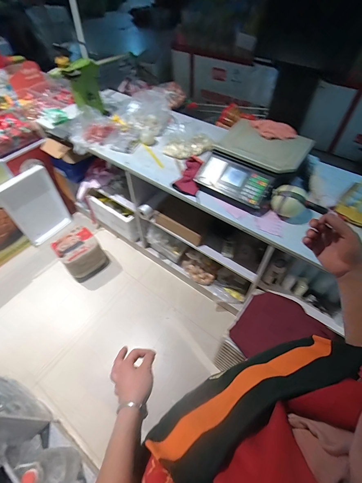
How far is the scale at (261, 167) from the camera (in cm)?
107.1
